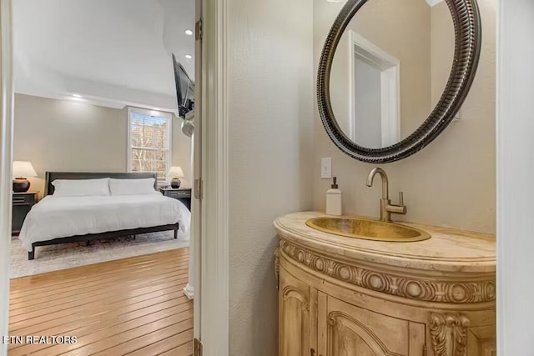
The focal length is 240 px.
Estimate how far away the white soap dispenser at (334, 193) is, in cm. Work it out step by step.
Endpoints: (334, 176), (333, 215)
Physical size ≈ 21.3 cm
Size in the image = √((334 - 333)² + (215 - 176)²) = 39 px
Distance = focal length × physical size / size in the image = 240 × 21.3 / 39 = 131.1 cm
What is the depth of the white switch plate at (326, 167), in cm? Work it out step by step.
Endpoints: (326, 157), (326, 178)
Physical size ≈ 13.3 cm
Size in the image = 178 - 157 = 21 px
Distance = focal length × physical size / size in the image = 240 × 13.3 / 21 = 152.0 cm
